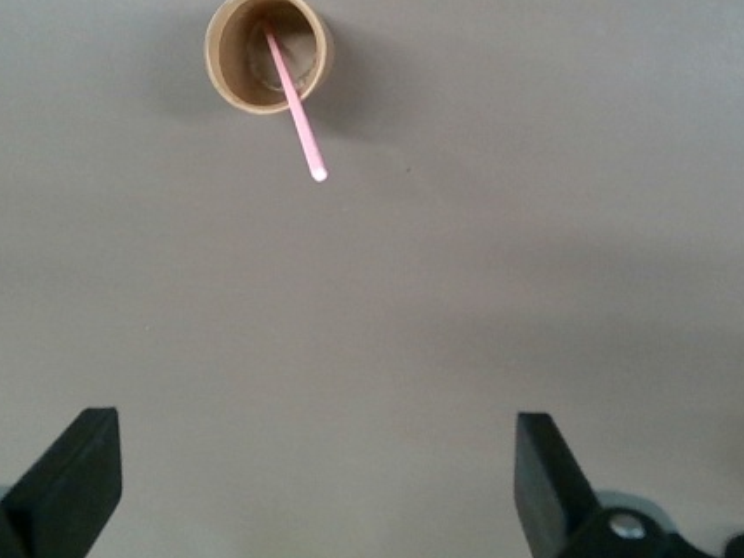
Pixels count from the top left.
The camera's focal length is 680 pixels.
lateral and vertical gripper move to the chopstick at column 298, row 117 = 3.1 cm left, then 7.1 cm up.
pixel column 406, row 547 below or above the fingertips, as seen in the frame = Below.
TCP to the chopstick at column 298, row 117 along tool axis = 26.3 cm.
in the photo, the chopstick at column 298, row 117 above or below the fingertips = Above.
